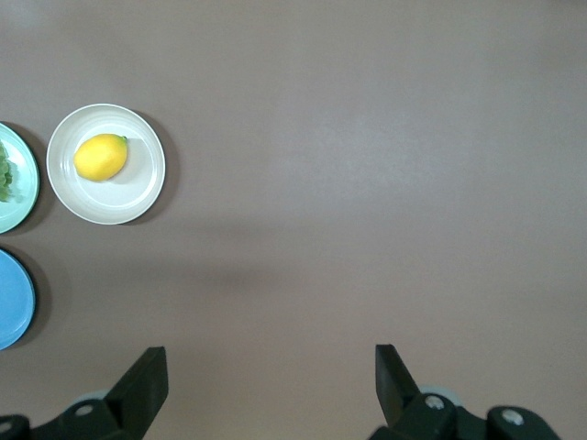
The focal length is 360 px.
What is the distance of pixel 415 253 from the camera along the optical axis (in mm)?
607

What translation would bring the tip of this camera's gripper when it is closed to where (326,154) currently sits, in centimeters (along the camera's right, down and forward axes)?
(6.3, -17.1, 42.8)

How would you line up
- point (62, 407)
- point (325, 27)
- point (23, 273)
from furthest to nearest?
point (62, 407), point (23, 273), point (325, 27)

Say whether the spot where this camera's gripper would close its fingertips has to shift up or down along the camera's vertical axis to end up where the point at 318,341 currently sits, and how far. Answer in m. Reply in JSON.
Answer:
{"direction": "down", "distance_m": 0.153}

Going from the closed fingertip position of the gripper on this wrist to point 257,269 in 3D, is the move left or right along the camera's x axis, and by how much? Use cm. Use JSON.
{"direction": "left", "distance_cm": 5.6}

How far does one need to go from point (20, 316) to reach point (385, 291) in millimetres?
644

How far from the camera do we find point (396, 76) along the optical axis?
1.883 feet

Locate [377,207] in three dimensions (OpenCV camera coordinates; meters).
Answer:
(0.138, -0.023, 0.600)

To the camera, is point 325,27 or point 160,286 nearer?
point 325,27

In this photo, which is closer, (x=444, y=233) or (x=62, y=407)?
(x=444, y=233)

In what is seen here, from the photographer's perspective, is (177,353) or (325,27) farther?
(177,353)

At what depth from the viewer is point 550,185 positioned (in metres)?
0.59

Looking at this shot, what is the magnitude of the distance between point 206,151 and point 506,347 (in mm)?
624

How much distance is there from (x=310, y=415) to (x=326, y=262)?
11.24 inches

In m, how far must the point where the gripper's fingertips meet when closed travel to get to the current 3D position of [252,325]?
0.48

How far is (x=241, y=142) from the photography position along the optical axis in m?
0.59

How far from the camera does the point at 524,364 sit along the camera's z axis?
2.047ft

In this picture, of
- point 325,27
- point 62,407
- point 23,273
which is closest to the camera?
point 325,27

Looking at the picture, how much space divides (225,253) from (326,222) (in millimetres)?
182

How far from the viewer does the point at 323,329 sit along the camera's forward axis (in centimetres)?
62.5

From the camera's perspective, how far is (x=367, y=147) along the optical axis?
589 millimetres

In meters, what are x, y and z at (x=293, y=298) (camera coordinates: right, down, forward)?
(-0.005, 0.135, 0.621)

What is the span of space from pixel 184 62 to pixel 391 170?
384 millimetres

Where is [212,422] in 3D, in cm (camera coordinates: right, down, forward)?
(-15.4, 37.1, 65.0)

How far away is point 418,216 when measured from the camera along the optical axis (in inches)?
23.62

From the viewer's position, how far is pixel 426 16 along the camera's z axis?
0.56 m

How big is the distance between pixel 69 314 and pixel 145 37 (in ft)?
1.65
